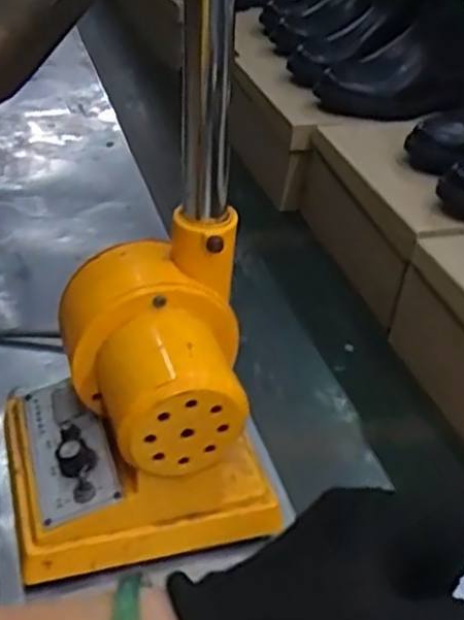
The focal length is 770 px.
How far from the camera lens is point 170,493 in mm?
538

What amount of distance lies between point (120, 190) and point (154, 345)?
575 millimetres

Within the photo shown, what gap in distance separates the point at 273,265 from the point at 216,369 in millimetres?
452

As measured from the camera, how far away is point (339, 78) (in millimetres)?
993

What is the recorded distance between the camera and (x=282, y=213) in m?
1.05

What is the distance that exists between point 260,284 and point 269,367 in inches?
5.84

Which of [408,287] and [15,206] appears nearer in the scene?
[408,287]

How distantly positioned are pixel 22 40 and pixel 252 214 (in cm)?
63.0

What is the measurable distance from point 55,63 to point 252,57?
376mm

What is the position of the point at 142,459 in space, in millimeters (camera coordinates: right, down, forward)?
(-59, 98, 507)

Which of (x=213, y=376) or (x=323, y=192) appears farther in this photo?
(x=323, y=192)

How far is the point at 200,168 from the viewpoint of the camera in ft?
1.71

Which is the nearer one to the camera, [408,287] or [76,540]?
[76,540]

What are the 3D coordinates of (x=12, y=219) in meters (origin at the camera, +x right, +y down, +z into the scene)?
(-0.280, -0.116, 0.952)

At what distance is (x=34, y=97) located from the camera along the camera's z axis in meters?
1.28

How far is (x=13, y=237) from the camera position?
891mm

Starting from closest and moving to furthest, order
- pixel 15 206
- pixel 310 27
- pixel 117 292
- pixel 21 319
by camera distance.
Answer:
pixel 117 292 < pixel 21 319 < pixel 15 206 < pixel 310 27

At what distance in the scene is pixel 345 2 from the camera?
1153mm

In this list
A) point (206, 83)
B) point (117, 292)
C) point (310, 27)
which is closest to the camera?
point (206, 83)

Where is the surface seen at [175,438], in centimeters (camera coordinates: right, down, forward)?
(-3.7, 8.3, 50.3)

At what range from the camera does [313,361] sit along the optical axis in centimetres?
80.7

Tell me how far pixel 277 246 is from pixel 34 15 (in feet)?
2.02

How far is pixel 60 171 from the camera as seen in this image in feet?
3.53
